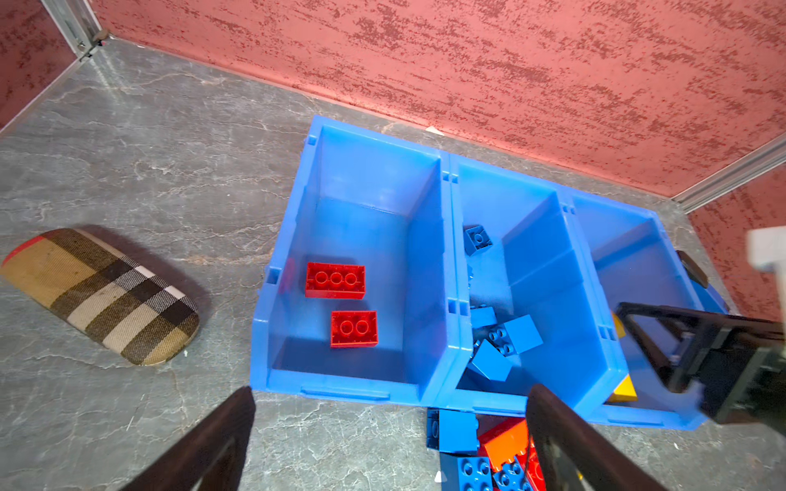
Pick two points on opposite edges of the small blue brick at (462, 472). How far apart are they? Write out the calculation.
True size: about 4.4 cm
Edges: (442, 472), (491, 472)
Size in pixels = 491 - 442 = 49 px
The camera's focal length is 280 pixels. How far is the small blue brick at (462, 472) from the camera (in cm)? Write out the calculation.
Depth = focal length * true size / size in pixels = 280 * 4.4 / 49 = 25.1 cm
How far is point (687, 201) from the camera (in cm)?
64.2
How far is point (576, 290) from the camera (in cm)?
28.9
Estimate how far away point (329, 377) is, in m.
0.23
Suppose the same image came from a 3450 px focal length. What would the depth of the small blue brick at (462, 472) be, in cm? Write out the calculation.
Depth = focal length * true size / size in pixels = 3450 * 4.4 / 49 = 309.8 cm
